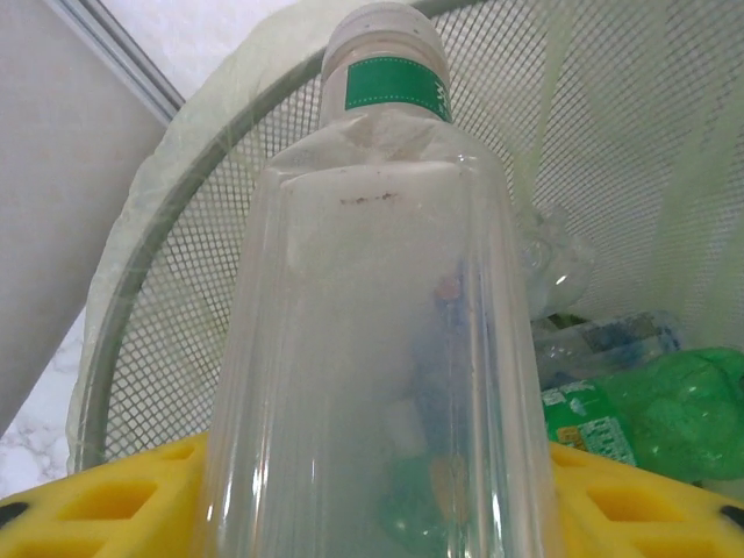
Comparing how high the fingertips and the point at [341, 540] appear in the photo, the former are higher.
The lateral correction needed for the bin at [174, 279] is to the left.
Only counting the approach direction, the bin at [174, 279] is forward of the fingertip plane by 0.091 m.
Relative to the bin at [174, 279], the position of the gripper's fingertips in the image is lower.
